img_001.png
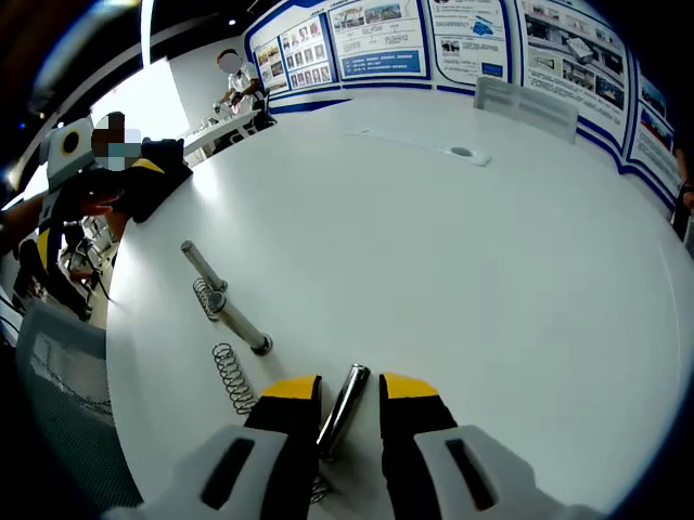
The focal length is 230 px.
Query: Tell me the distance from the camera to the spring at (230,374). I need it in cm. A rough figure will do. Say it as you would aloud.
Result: Thirteen centimetres
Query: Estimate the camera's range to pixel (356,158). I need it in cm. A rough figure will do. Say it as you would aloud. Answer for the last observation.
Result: Thirty-three centimetres
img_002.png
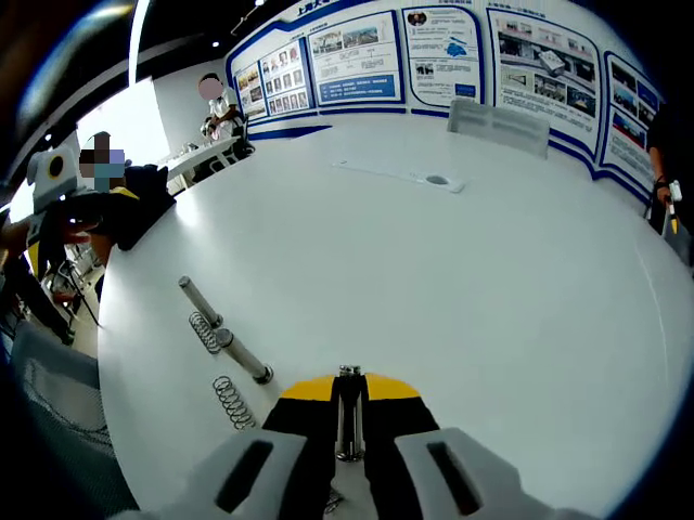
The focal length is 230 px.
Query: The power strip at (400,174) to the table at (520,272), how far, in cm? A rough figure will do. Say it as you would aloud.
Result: Twenty-eight centimetres
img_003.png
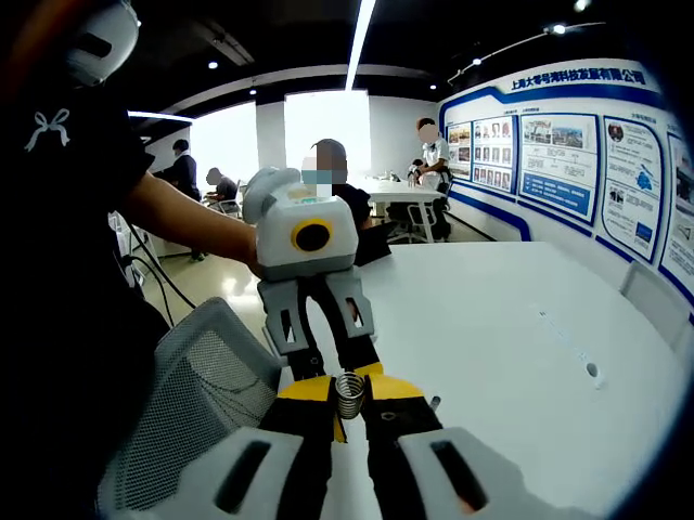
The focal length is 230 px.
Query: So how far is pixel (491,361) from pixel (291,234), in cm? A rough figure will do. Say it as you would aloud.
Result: Thirty-nine centimetres
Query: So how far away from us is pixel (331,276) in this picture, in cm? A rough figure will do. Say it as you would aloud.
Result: Eighteen centimetres
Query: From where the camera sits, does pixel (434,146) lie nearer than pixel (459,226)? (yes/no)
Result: Yes
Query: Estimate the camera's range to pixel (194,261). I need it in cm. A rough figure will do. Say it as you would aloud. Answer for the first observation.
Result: Fifteen centimetres
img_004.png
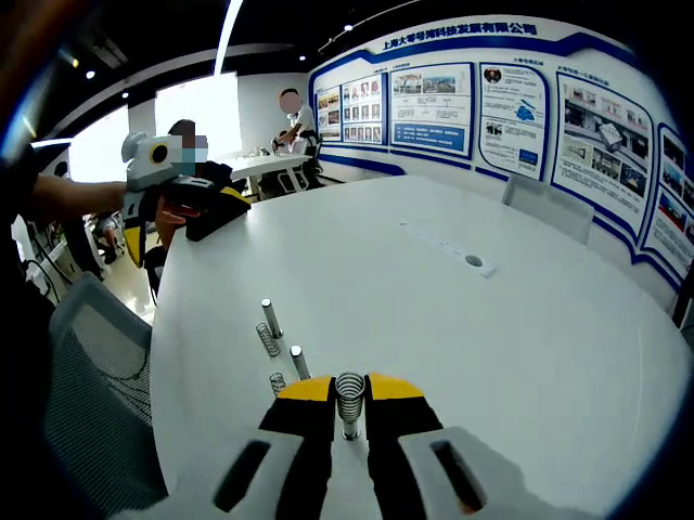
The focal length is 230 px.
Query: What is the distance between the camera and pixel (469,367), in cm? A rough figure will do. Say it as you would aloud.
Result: Twenty-three centimetres
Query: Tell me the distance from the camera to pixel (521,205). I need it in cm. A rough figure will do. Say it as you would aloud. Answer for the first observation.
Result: Twenty-one centimetres
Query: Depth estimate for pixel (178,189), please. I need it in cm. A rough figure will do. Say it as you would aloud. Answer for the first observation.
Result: Forty-six centimetres
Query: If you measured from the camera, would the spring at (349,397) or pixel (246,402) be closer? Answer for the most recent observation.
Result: The spring at (349,397)
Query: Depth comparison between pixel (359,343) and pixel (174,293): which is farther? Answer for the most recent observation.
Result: Pixel (174,293)
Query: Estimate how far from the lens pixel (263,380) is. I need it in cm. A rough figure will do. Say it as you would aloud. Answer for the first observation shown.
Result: Thirteen centimetres
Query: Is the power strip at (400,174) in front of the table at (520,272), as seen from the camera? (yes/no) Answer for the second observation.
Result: No
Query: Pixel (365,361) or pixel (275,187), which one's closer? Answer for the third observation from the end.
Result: Pixel (365,361)
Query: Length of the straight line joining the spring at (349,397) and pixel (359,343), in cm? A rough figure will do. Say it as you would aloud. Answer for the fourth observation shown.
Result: Seventeen centimetres
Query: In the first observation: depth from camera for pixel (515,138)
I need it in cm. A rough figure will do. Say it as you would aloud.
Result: Thirty-eight centimetres
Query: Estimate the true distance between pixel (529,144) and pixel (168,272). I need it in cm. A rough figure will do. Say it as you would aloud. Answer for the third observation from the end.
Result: One hundred seven centimetres
